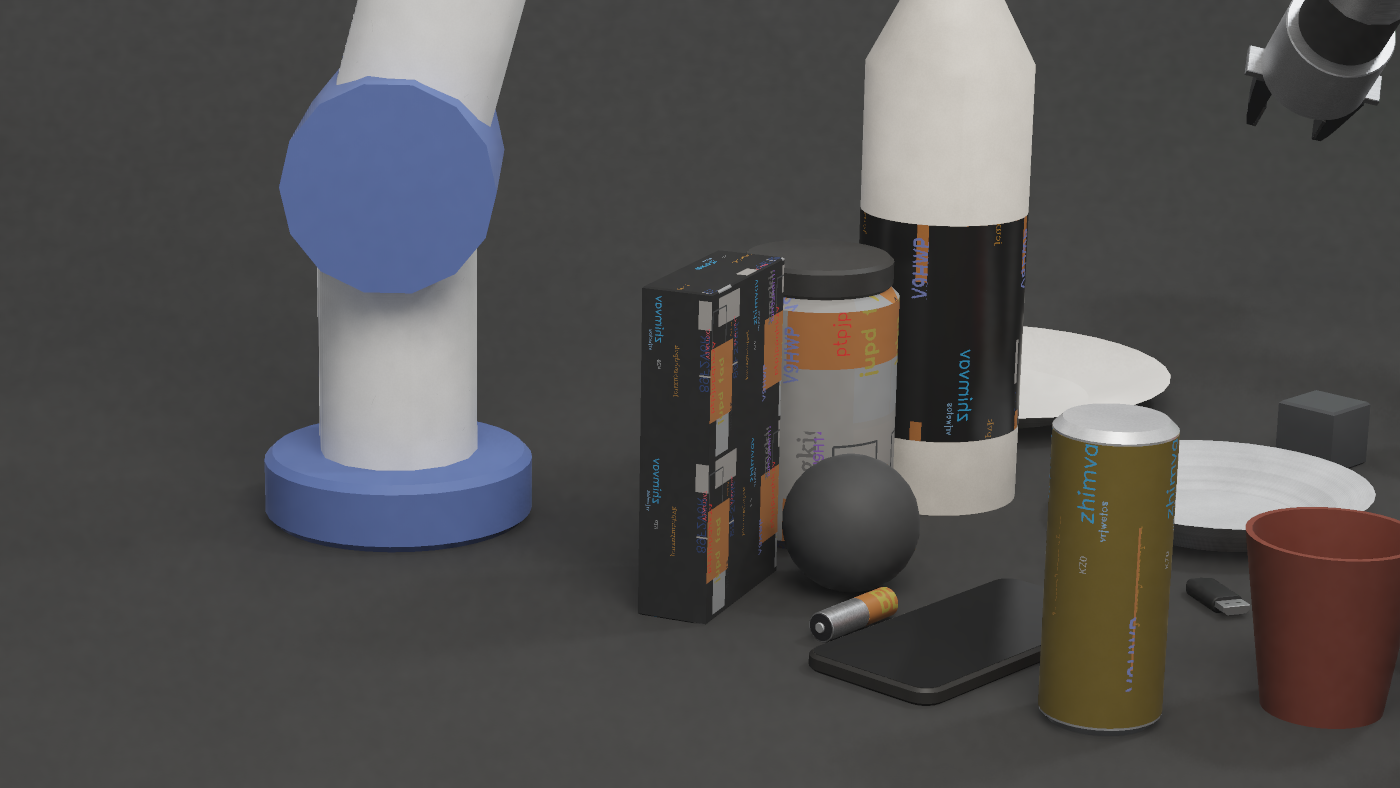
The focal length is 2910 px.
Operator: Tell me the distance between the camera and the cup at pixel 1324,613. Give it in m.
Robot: 1.23
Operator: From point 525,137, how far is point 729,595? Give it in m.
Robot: 1.25
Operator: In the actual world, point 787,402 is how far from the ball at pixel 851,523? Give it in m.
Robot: 0.10
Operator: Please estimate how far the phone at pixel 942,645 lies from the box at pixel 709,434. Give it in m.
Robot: 0.14
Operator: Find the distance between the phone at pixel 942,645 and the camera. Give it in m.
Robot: 1.32
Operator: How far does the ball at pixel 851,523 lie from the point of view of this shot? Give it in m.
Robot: 1.37
